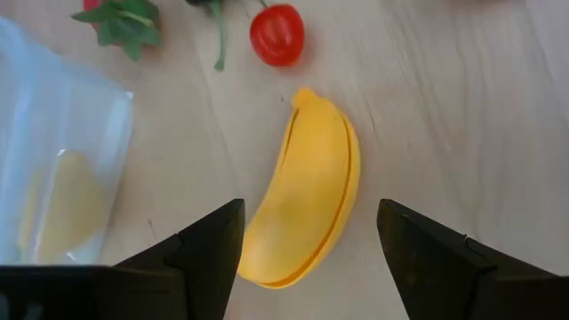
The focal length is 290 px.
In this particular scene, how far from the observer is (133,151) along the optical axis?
0.171 m

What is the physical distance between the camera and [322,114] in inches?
4.40

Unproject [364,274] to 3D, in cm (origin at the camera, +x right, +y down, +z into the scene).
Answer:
(3.5, 5.1, 13.2)

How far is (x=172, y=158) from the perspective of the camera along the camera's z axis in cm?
16.2

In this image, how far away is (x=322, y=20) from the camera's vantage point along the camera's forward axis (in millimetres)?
130

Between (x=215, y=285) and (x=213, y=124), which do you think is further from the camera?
(x=213, y=124)

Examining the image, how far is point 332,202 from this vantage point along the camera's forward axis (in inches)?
4.18

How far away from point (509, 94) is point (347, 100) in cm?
6.2

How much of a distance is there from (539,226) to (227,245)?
0.387 ft

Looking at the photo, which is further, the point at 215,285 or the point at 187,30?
the point at 187,30

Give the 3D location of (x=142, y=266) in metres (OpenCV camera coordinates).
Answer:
(-0.030, 0.021, 0.059)

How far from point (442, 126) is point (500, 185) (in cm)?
3.2

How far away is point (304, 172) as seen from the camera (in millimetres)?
108

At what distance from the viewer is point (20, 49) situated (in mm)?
99

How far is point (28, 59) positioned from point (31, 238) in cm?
7.1

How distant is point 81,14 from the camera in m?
0.133

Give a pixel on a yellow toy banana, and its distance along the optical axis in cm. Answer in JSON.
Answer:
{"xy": [306, 213], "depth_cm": 10.7}

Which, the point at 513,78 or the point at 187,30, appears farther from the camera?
the point at 187,30

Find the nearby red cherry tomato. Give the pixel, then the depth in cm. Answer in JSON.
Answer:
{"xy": [276, 33], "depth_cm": 11.9}
